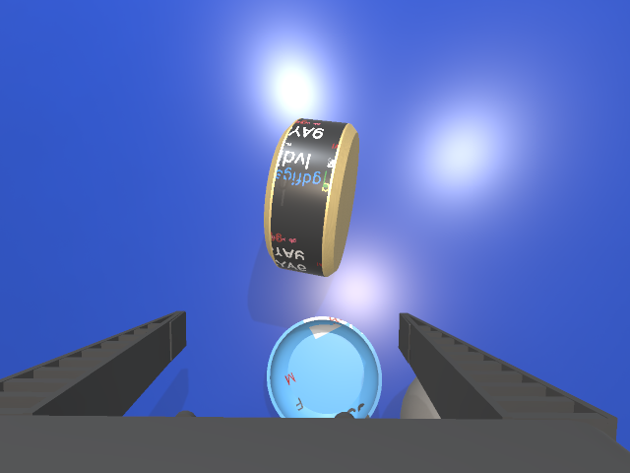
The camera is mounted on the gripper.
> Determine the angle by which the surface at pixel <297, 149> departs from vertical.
78°.
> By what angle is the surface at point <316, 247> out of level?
49°.
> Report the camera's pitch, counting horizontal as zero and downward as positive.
75°.
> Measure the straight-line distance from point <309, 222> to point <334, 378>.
111 mm.
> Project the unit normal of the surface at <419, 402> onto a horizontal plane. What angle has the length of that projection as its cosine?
27°.
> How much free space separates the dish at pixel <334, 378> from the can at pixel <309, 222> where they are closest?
27 mm.
